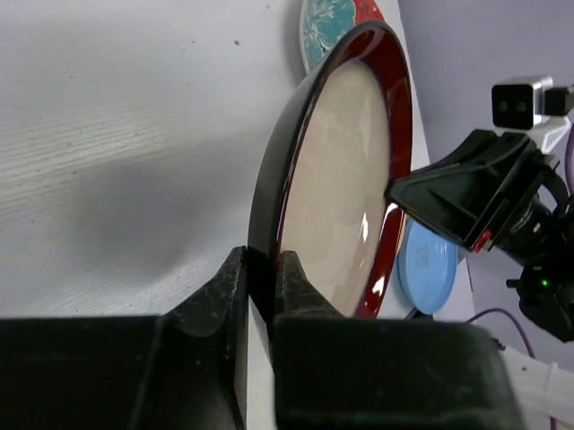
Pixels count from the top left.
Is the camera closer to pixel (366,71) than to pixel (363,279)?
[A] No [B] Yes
B
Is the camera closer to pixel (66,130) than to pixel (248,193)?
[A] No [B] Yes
B
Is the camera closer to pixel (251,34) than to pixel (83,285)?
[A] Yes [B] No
B
